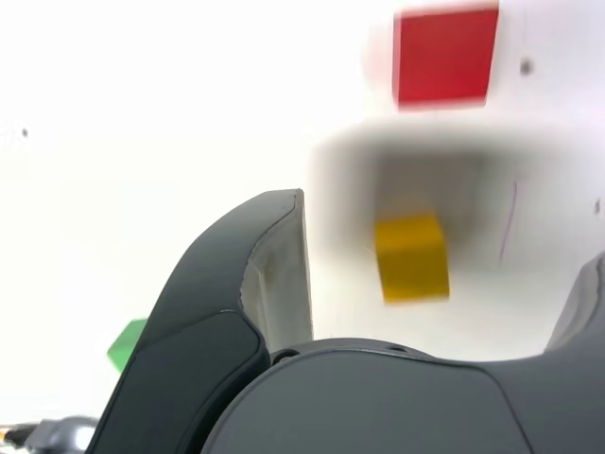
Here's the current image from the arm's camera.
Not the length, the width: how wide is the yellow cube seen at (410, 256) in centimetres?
roughly 4.1cm
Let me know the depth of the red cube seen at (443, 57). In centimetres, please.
roughly 16.6cm
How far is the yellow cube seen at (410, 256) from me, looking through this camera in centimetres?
roughly 21.9cm
